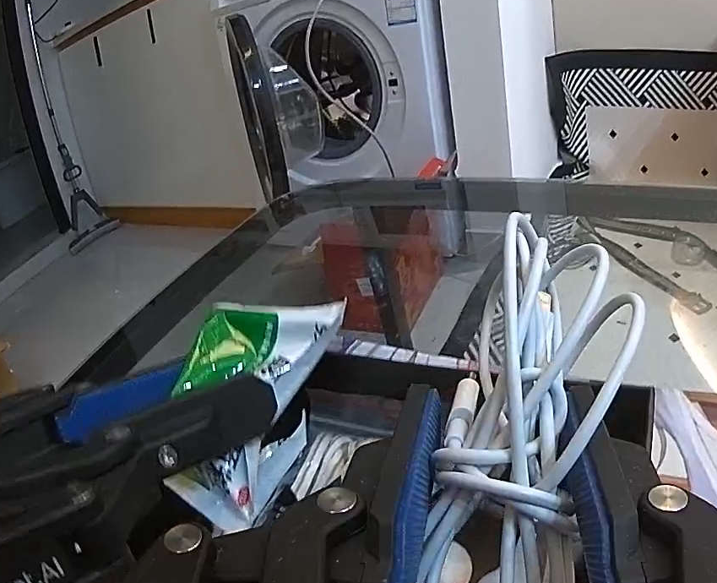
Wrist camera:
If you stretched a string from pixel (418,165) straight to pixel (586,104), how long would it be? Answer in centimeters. 63 cm
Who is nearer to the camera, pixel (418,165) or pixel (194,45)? pixel (418,165)
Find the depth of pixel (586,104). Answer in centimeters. 136 cm
